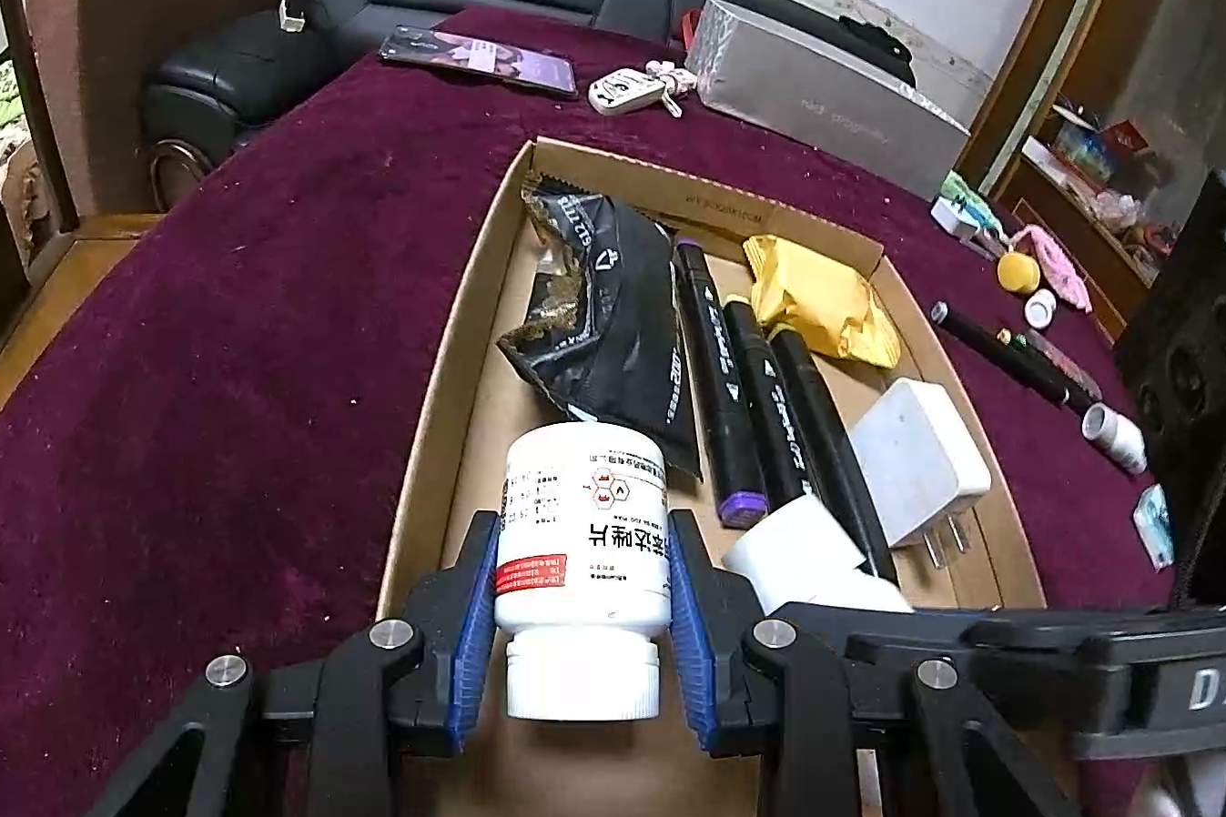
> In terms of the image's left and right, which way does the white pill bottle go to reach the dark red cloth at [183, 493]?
left
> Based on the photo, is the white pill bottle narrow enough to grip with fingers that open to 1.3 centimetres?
no
